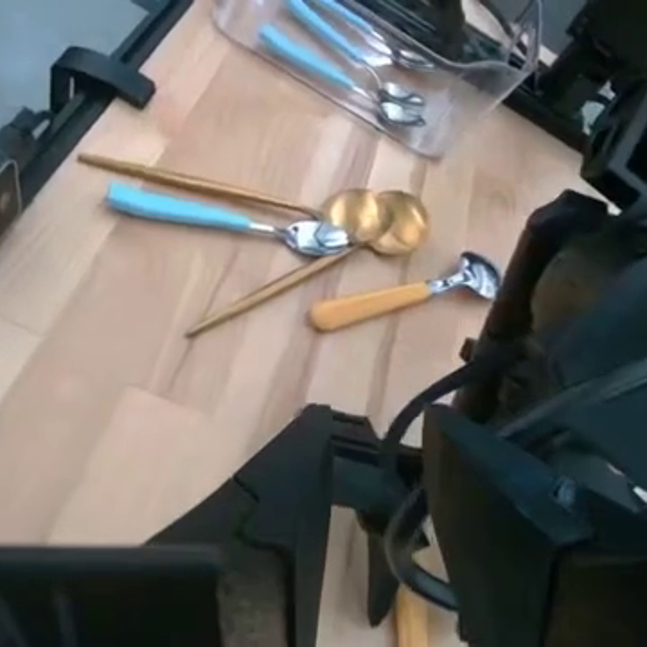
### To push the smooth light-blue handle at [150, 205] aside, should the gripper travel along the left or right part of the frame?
Left

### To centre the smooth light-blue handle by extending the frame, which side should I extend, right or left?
Left

